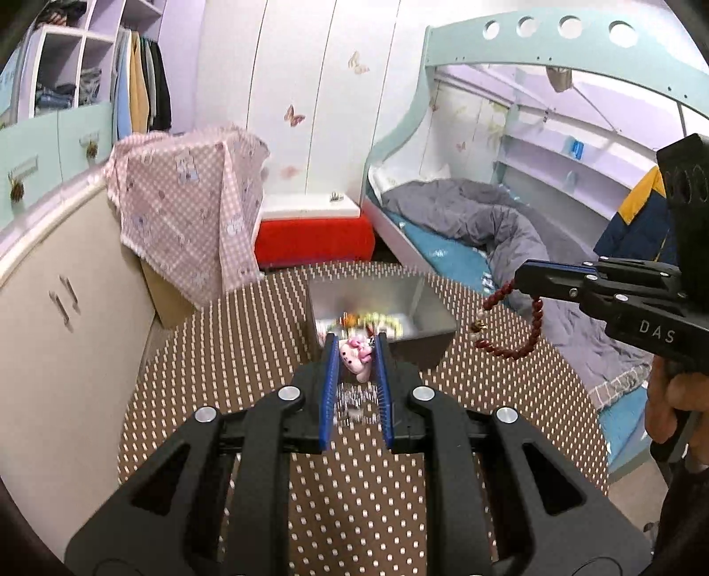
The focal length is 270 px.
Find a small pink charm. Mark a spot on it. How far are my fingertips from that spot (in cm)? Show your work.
Where the fingertips would meet: at (355, 346), depth ≈ 13.1 cm
Small pink charm: at (355, 351), depth ≈ 12.8 cm
Forward = object depth - fingertip depth = 12.8 - 13.1 = -0.3 cm
Right of the fingertips ≈ 0.0 cm
Down from the fingertips ≈ 0.2 cm
Distance = √(forward² + right² + down²) = √((-0.3)² + 0.0² + 0.2²) = 0.4 cm
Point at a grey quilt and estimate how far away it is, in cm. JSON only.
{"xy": [478, 215], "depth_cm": 116.5}
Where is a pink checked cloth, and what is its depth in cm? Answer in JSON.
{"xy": [188, 195], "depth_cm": 78.7}
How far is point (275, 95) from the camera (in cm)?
125.8
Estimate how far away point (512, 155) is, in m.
1.76
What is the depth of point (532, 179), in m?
1.65
